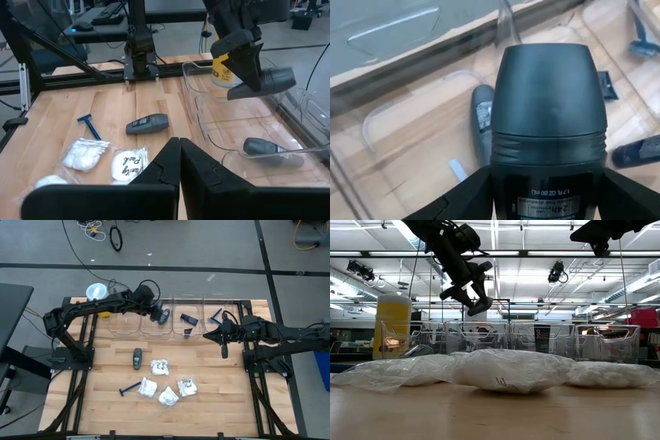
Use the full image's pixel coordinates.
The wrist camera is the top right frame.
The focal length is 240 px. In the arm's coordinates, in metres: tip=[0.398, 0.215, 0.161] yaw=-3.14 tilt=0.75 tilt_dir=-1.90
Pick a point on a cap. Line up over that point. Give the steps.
Cap: pixel (549, 82)
Going straight down, the gripper lands at: (546, 179)
Offset right in the image ≈ -0.013 m
Offset up in the image ≈ 0.025 m
Image right, in the arm's axes = (cos(yaw), sin(yaw)) = (cos(-3.14), sin(-3.14)) = (-1.000, -0.002)
Image up, in the arm's axes = (-sin(yaw), cos(yaw)) = (0.002, -1.000)
Move = offset right * image right + offset up * image up = -0.013 * (-1.000, -0.002) + 0.025 * (0.002, -1.000) = (0.013, -0.025) m
New position = tip + move = (0.398, 0.215) + (0.013, -0.025) = (0.411, 0.190) m
Distance to move = sqrt(0.013^2 + (-0.025)^2) = 0.028 m
Already lined up (within 0.02 m)? 0.028 >= 0.02, so no
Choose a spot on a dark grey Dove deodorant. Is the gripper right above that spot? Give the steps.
Dark grey Dove deodorant: pixel (548, 141)
Going straight down, the gripper lands at: (546, 179)
Offset right in the image ≈ -0.012 m
Offset up in the image ≈ 0.006 m
Image right, in the arm's axes = (cos(yaw), sin(yaw)) = (cos(-3.14), sin(-3.14)) = (-1.000, -0.002)
Image up, in the arm's axes = (-sin(yaw), cos(yaw)) = (0.002, -1.000)
Move = offset right * image right + offset up * image up = -0.012 * (-1.000, -0.002) + 0.006 * (0.002, -1.000) = (0.012, -0.006) m
New position = tip + move = (0.398, 0.215) + (0.012, -0.006) = (0.410, 0.209) m
Distance to move = sqrt(0.012^2 + (-0.006)^2) = 0.013 m
Lined up (within 0.02 m)? 0.013 < 0.02, so yes
